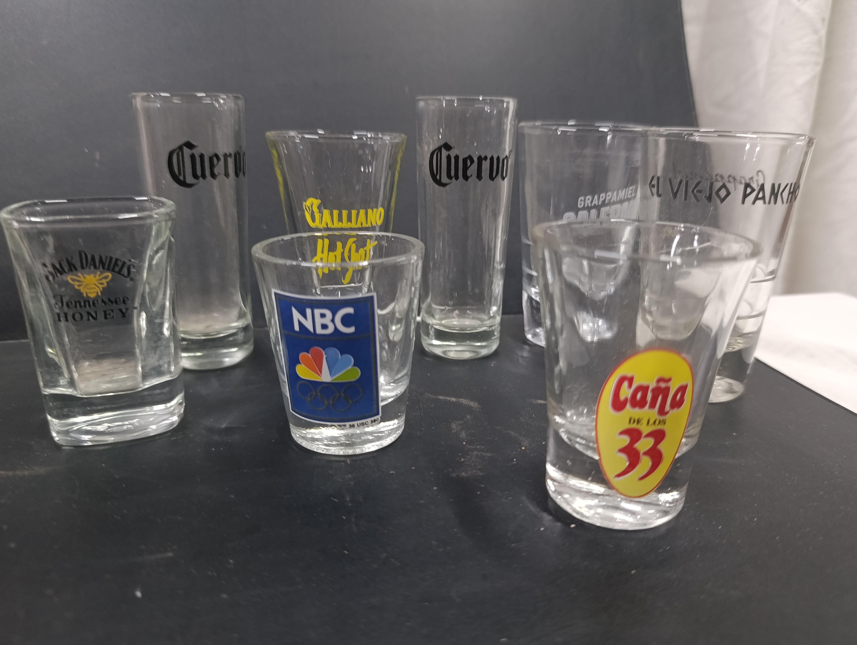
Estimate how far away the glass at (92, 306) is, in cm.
19.3
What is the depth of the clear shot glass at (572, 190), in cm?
26.9
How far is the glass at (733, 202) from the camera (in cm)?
22.3
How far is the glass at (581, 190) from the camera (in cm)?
26.9
